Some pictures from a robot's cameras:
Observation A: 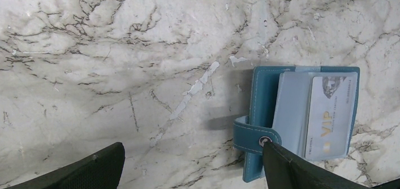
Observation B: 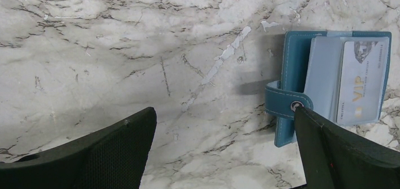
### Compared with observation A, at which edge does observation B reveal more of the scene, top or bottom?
bottom

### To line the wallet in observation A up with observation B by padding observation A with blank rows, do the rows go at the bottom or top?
bottom

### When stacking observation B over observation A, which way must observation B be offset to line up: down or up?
down

